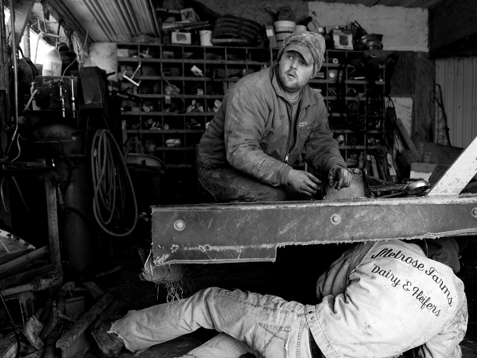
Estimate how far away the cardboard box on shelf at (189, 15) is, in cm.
705.5
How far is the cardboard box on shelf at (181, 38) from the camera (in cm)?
700.0
